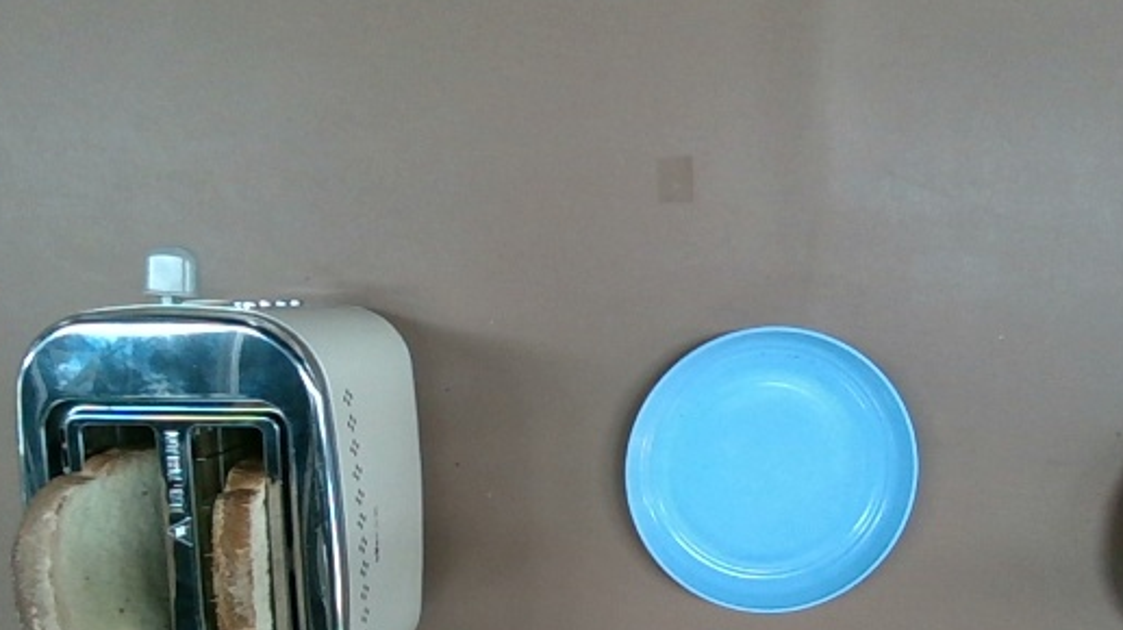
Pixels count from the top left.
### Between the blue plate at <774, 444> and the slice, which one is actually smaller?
slice

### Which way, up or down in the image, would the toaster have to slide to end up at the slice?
down

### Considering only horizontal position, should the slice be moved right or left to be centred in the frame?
right

